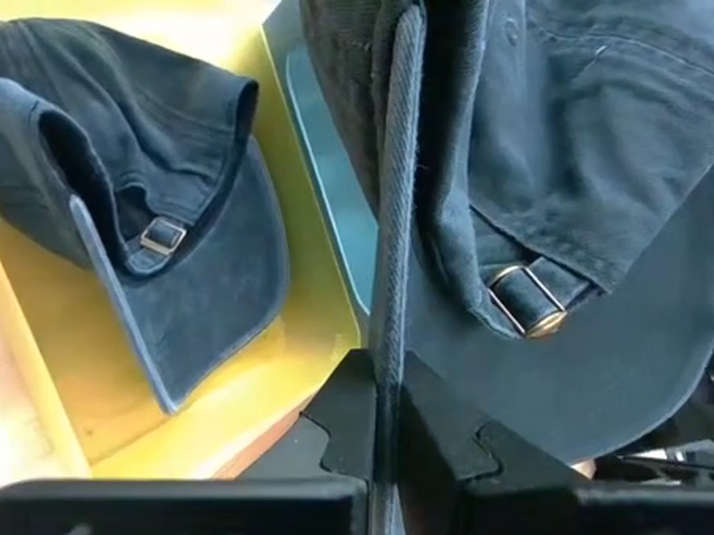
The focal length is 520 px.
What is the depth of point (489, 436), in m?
0.069
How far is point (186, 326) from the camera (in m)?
0.293
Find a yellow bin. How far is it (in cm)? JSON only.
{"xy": [117, 440], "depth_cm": 28.8}
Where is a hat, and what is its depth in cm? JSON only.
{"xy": [100, 124], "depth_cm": 26.9}
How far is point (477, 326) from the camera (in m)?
0.149
